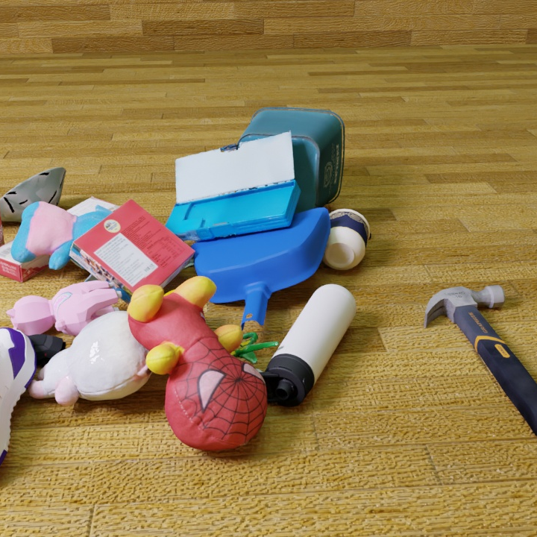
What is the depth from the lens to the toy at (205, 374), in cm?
80.8
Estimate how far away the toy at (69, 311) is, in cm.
98.7
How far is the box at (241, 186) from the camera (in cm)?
118.2
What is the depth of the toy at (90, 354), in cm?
87.5
